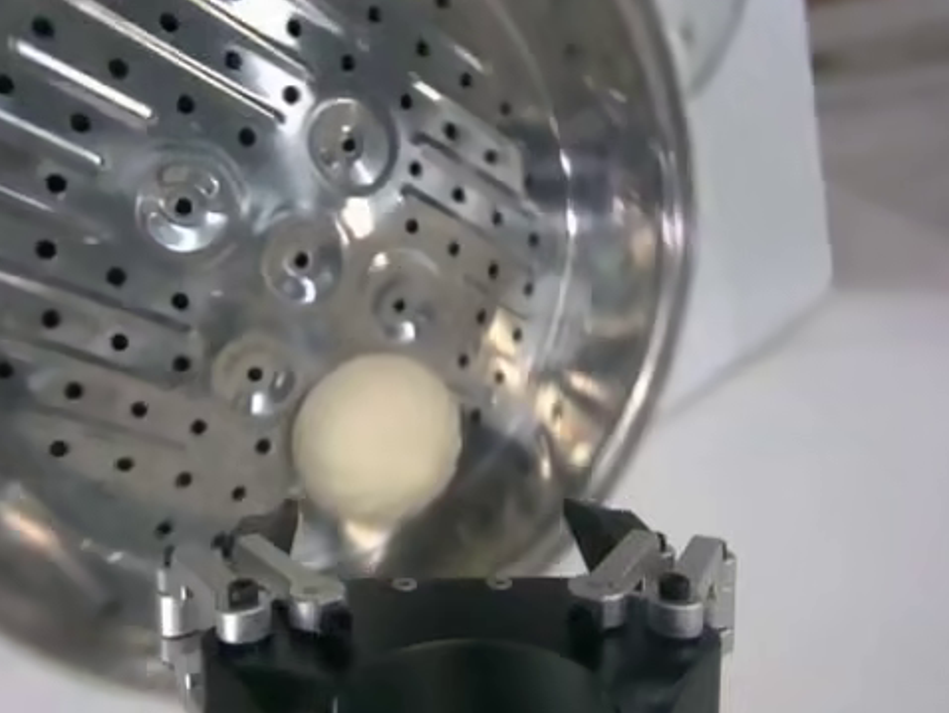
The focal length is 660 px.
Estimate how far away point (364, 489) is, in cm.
28.1
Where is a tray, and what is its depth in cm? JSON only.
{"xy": [165, 290], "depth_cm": 25.2}
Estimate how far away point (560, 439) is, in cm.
31.8
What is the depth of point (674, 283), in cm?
28.5
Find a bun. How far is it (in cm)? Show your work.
Location: (378, 431)
Edges: (305, 494), (446, 387)
Span in the image = √((446 - 305)² + (494 - 387)²) = 177 px
Actual span ≈ 7.8 cm
Distance = focal length · actual span / span in the image = 660 · 7.8 / 177 = 29.1 cm
